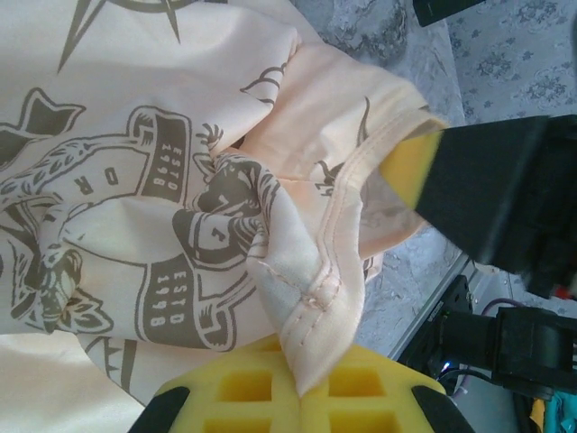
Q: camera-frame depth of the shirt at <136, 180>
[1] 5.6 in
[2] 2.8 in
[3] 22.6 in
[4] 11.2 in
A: 1
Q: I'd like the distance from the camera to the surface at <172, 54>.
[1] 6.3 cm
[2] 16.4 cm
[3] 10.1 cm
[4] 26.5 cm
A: 2
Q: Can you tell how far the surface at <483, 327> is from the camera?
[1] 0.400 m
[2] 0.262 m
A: 1
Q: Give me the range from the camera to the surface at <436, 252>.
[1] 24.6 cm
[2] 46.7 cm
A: 2
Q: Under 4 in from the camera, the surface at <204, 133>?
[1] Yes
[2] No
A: 2
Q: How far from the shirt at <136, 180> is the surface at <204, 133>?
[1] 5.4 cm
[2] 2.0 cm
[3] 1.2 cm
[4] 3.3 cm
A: 4
